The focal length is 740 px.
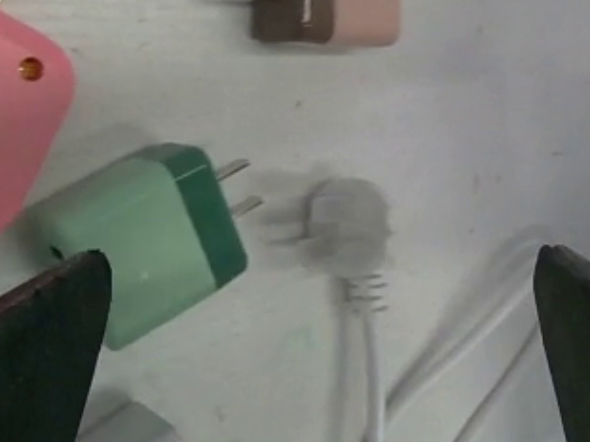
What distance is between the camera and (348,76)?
263mm

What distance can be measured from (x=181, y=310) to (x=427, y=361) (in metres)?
0.135

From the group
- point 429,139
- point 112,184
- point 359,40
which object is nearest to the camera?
point 112,184

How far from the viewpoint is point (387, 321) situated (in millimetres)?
292

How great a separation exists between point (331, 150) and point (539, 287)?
130 mm

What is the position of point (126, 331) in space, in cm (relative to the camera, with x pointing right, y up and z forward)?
(-4.3, -2.8, 19.8)

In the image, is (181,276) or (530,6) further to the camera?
(530,6)

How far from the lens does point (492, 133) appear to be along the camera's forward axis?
1.034ft

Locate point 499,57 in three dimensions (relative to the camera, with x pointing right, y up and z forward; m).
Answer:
(0.090, 0.071, 0.313)

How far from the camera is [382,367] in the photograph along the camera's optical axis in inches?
11.31

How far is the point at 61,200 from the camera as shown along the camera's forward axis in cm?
19.7

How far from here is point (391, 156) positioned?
0.281m

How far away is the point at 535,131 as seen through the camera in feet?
1.098

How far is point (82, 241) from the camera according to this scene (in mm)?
188

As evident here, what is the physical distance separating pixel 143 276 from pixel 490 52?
18.6cm

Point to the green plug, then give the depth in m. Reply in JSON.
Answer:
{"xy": [131, 245], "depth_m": 0.195}

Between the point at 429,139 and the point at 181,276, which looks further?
the point at 429,139

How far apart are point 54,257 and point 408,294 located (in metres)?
0.142
